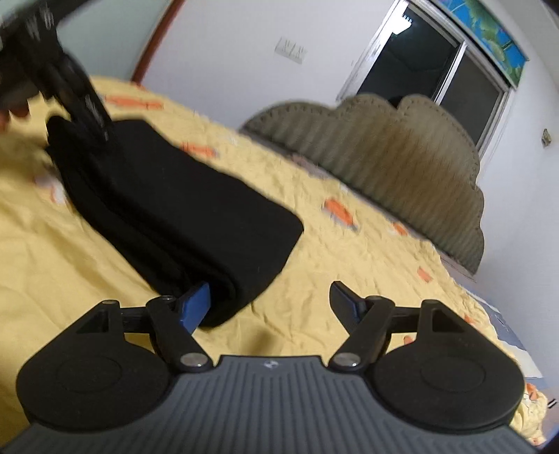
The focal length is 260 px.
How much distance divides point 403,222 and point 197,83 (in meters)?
1.523

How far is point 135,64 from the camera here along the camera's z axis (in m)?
1.175

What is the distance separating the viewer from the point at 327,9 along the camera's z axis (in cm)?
111.0

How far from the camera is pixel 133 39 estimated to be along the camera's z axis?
99.9 centimetres

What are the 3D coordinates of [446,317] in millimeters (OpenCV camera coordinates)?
(60, 32, 72)

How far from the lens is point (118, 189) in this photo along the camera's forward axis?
0.178m

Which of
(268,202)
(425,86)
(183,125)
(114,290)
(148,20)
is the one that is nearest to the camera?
(114,290)

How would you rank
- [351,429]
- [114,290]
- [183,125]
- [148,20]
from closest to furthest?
[351,429], [114,290], [183,125], [148,20]

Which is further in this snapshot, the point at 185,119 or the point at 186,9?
the point at 186,9

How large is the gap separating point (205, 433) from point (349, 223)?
1.795 ft

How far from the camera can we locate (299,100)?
1.327m

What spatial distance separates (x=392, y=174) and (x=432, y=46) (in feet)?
3.235

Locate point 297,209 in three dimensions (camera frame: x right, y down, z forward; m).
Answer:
(0.042, -0.026, 0.452)

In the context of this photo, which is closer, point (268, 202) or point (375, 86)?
point (268, 202)

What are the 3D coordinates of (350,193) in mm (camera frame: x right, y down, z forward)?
(278, -111, 914)

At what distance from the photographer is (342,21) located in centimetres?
114.0

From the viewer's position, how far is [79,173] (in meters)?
0.182

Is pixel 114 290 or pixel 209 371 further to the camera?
pixel 114 290

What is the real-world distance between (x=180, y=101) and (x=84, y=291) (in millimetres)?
1491

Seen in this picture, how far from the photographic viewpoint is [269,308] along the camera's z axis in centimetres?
20.0

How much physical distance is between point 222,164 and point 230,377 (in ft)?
1.418

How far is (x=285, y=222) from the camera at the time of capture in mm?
312

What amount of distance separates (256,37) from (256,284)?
148.2cm
